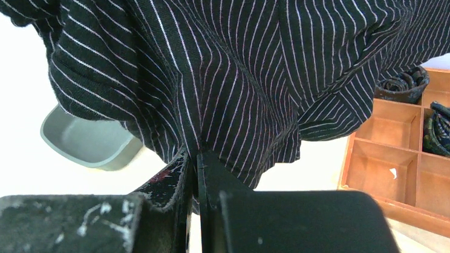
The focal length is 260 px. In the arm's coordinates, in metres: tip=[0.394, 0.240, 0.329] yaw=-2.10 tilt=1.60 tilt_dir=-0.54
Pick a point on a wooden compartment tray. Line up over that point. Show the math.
Wooden compartment tray: at (409, 177)
Spot straight below the gripper: (197, 145)
Error right in the picture ≈ 0.241 m
Error up in the picture ≈ 0.091 m (as if seen from straight overhead; perspective puts the point's pixel below the landing spot)
Picture right, in the arm's axes = (cos(yaw), sin(yaw)) = (cos(-2.10), sin(-2.10)) = (-0.505, -0.863)
Picture up, in the arm's axes = (-sin(yaw), cos(yaw)) = (0.863, -0.505)
Move = error right × picture right + error up × picture up = 0.241 × (-0.505, -0.863) + 0.091 × (0.863, -0.505) = (-0.043, -0.254) m
Target = tip + move = (0.394, 0.240) + (-0.043, -0.254) = (0.351, -0.014) m
Distance to move = √((-0.043)² + (-0.254)²) = 0.258 m
Lined up already (within 0.02 m)? 0.258 ≥ 0.02, so no
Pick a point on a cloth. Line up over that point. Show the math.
Cloth: at (400, 89)
Spot straight below the gripper: (197, 145)
Error right in the picture ≈ 0.284 m
Error up in the picture ≈ 0.229 m
Picture right, in the arm's axes = (cos(yaw), sin(yaw)) = (cos(-2.10), sin(-2.10)) = (-0.505, -0.863)
Picture up, in the arm's axes = (-sin(yaw), cos(yaw)) = (0.863, -0.505)
Move = error right × picture right + error up × picture up = 0.284 × (-0.505, -0.863) + 0.229 × (0.863, -0.505) = (0.054, -0.361) m
Target = tip + move = (0.394, 0.240) + (0.054, -0.361) = (0.448, -0.121) m
Distance to move = √(0.054² + (-0.361)²) = 0.365 m
Lined up already (within 0.02 m)? 0.365 ≥ 0.02, so no
